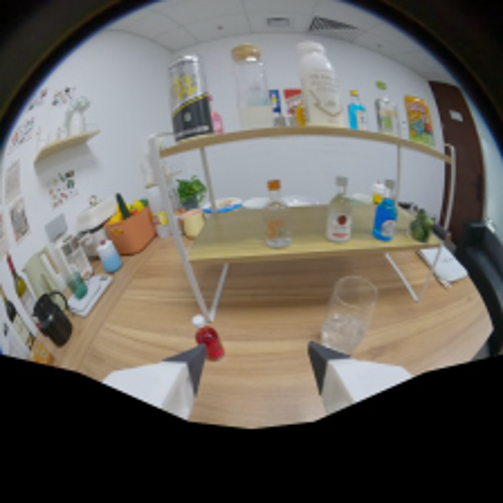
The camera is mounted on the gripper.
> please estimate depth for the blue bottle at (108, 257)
22.1 inches.
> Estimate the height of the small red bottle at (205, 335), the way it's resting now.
3.8 inches.
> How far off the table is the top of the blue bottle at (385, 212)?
9.8 inches.
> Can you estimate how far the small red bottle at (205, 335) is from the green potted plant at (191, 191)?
51.0 inches.
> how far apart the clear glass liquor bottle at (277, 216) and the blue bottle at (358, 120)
9.7 inches.
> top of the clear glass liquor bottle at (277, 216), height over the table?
9.8 inches.
